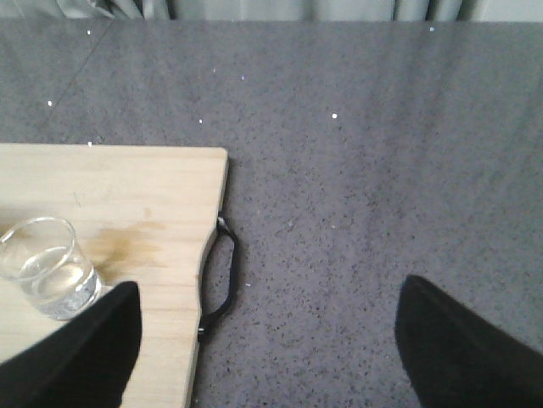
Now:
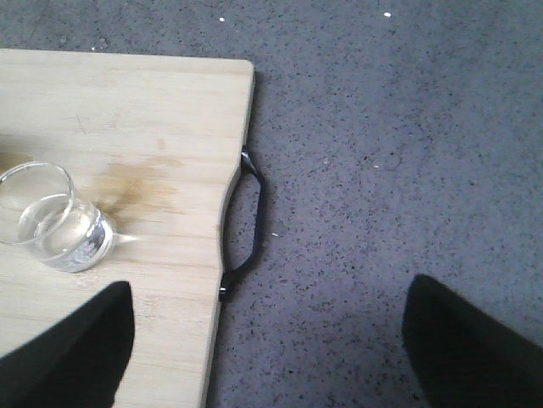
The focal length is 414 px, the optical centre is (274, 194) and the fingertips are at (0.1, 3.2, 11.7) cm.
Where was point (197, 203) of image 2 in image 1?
[178, 258]
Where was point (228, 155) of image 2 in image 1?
[206, 219]
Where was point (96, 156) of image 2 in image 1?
[89, 224]
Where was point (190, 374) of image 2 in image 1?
[170, 404]
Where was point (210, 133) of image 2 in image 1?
[191, 202]
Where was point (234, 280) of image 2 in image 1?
[211, 322]
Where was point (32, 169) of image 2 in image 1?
[40, 223]
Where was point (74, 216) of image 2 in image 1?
[67, 269]
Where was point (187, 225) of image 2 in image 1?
[169, 276]
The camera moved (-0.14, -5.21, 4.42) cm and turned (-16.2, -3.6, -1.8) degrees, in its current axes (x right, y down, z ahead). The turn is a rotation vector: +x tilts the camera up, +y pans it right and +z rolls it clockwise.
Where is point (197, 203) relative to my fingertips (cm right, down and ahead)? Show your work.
In image 1: (178, 258)
Lens distortion: small
Corrected for the turn = (178, 258) rotated by (16.2, 3.6, 1.8) degrees = (205, 137)
Disparity in y = 137 - 203 = -66 px
Pixels from centre = 137 - 194 = -57 px
Depth = (focal length * move down - pixels from centre * move ahead) / disparity = (414 * (-5.21) - (-57) * 4.42) / (-66) = (-2156.94 - (-251.94)) / (-66) = -1905 / (-66) = 28.9 cm
Right of the camera = (x - centre x) * depth / focal length = (197 - 274) * 28.9 / 414 = -5.4 cm
Down from the camera = (y - centre y) * depth / focal length = (203 - 194) * 28.9 / 414 = 0.6 cm
Offset = (right, down, depth) - fingertips = (-5.4, 0.6, 28.9) - (0.1, 3.2, 11.7) = (-5.5, -2.6, 17.2) cm
If I closed now, would that point be between the fingertips? no
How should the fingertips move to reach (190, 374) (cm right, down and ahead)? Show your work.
In image 1: (170, 404)
Lens distortion: small
Corrected for the turn = (170, 404) rotated by (16.2, 3.6, 1.8) degrees = (201, 268)
Disparity in y = 268 - 374 = -106 px
Pixels from centre = 268 - 194 = 74 px
Depth = (focal length * move down - pixels from centre * move ahead) / disparity = (414 * (-5.21) - 74 * 4.42) / (-106) = (-2156.94 - 327.08) / (-106) = -2484.02 / (-106) = 23.4 cm
Right of the camera = (x - centre x) * depth / focal length = (190 - 274) * 23.4 / 414 = -4.7 cm
Down from the camera = (y - centre y) * depth / focal length = (374 - 194) * 23.4 / 414 = 10.2 cm
Offset = (right, down, depth) - fingertips = (-4.7, 10.2, 23.4) - (0.1, 3.2, 11.7) = (-4.8, 7.0, 11.7) cm
If I closed now, would that point be between the fingertips? no
